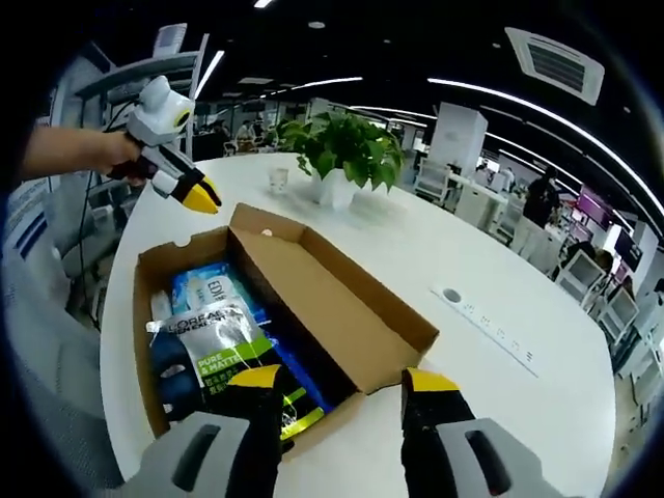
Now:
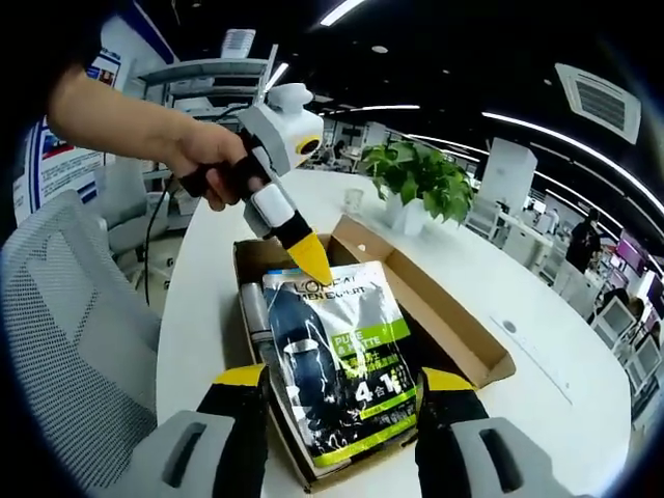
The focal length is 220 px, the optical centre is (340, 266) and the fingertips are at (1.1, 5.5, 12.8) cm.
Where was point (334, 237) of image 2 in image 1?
[230, 228]
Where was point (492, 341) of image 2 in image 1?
[419, 320]
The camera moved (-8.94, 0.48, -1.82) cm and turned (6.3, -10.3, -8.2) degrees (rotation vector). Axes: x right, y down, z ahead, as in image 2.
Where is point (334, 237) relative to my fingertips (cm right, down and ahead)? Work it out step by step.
Same point in image 1: (230, 228)
Lens distortion: too large to triangulate
Estimated depth ~ 33.6 cm
Right of the camera = (x - centre x) * depth / focal length = (334 - 340) * 33.6 / 220 = -0.9 cm
Down from the camera = (y - centre y) * depth / focal length = (237 - 266) * 33.6 / 220 = -4.4 cm
From the fingertips = (right, down, depth) - fingertips = (-0.9, -4.4, 33.6) - (1.1, 5.5, 12.8) = (-2.0, -9.9, 20.8) cm
Between the fingers? no
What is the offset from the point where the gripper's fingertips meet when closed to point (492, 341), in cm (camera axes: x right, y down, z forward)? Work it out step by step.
Same point in image 1: (419, 320)
Lens distortion: too large to triangulate
Estimated depth ~ 25.4 cm
Right of the camera ~ 22.3 cm
Down from the camera ~ 11.1 cm
From the fingertips = (right, down, depth) - fingertips = (22.3, 11.1, 25.4) - (1.1, 5.5, 12.8) = (21.2, 5.6, 12.6) cm
Between the fingers? no
